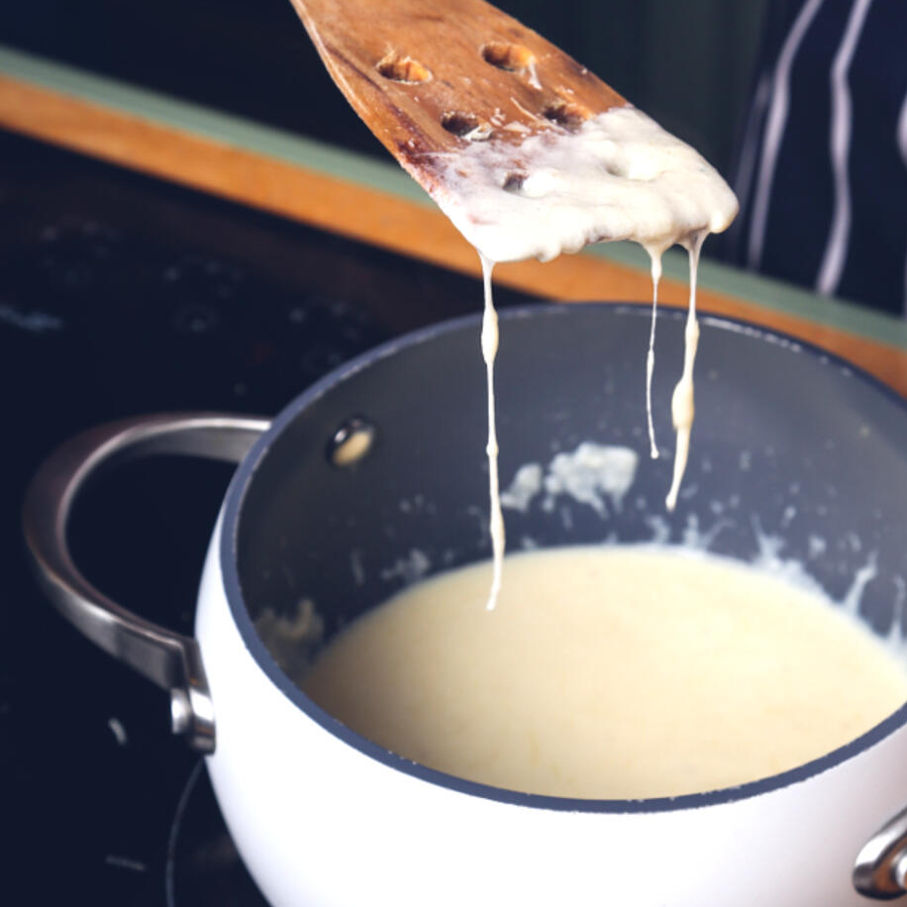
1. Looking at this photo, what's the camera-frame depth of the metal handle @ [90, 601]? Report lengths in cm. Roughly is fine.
55 centimetres
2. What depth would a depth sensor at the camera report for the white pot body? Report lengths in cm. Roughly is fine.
49 centimetres
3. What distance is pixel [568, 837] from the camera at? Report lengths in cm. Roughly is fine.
48 centimetres
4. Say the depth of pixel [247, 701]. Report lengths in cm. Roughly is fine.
52 centimetres
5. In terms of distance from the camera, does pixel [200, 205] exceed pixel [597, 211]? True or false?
True
